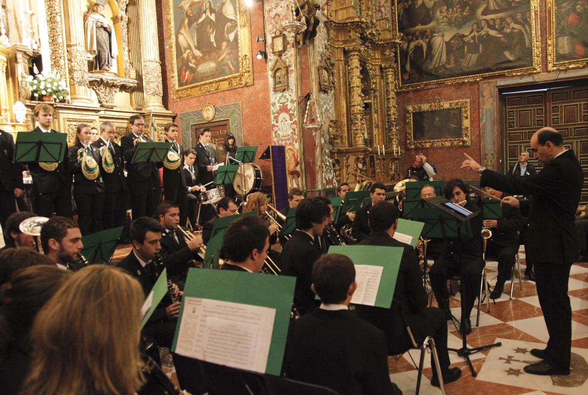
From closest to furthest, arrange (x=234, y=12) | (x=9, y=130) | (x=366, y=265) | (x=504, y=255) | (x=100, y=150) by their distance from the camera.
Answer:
(x=366, y=265) < (x=504, y=255) < (x=100, y=150) < (x=9, y=130) < (x=234, y=12)

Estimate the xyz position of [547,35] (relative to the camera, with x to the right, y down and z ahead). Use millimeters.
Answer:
(6055, -3874, 11242)

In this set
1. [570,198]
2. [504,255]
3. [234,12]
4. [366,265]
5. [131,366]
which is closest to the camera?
[131,366]

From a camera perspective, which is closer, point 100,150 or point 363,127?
point 100,150

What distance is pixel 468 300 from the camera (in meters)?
4.65

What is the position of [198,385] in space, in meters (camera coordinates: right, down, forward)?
(-0.65, 1.29, 3.23)

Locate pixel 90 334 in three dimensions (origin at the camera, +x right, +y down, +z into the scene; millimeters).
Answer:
(-577, 388, 1337)

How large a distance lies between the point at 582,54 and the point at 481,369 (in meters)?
10.0

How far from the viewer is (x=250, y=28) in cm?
1101

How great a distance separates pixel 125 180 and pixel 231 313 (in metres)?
5.95

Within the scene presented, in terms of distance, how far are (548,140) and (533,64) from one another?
9227 millimetres

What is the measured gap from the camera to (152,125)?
12.5 meters

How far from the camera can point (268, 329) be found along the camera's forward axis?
194 cm

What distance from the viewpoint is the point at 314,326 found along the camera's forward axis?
2080 millimetres

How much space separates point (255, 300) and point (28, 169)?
6.95 metres

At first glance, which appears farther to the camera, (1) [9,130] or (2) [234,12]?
(2) [234,12]

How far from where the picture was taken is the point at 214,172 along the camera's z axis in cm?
980

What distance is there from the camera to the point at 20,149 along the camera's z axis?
5570 millimetres

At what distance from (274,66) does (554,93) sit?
22.9ft

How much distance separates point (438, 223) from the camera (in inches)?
169

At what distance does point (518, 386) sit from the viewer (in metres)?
3.47

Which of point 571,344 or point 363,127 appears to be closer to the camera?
point 571,344

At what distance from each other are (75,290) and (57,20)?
1139cm
